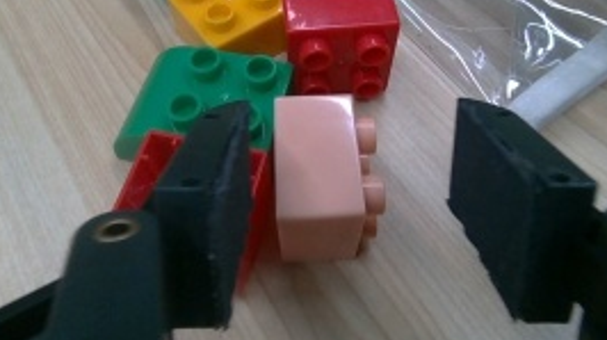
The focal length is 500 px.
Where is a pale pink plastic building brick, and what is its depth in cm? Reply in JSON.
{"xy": [320, 176], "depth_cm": 11.1}
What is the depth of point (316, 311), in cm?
12.4
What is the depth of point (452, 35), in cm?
17.5
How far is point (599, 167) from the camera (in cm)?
14.7
